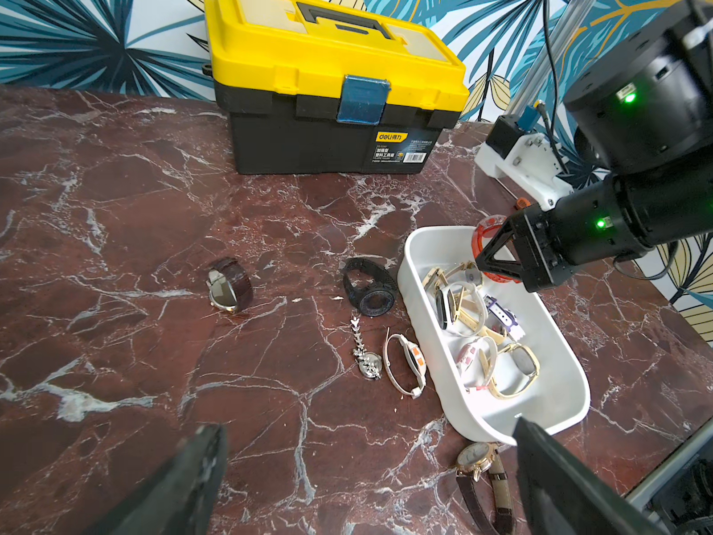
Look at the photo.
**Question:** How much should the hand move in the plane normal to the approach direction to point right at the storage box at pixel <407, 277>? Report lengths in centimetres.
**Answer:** 4.7 centimetres right; 9.0 centimetres down.

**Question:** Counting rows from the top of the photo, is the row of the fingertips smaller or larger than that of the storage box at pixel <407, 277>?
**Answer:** Larger.

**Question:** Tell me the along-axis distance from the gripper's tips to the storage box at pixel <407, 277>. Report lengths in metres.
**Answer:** Approx. 0.261 metres.

